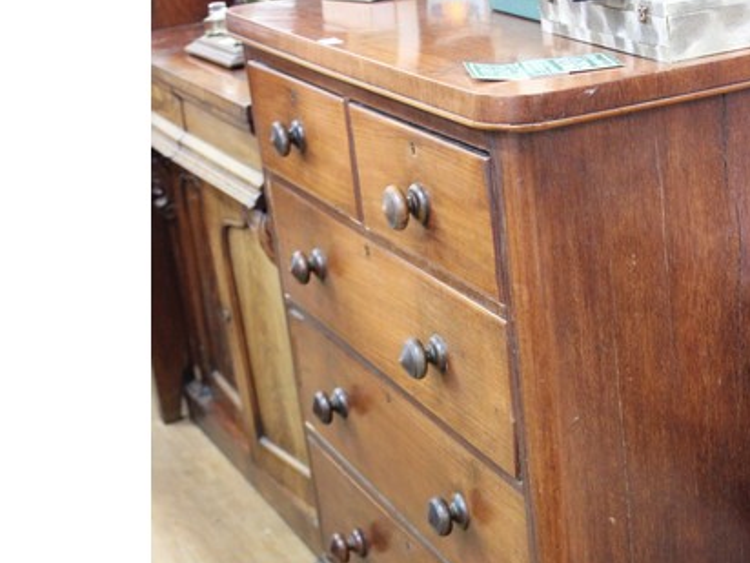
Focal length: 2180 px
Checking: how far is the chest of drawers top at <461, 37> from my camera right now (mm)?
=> 3079 millimeters
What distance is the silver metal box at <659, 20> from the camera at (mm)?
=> 2734 millimeters
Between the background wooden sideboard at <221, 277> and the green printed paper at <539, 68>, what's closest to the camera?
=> The green printed paper
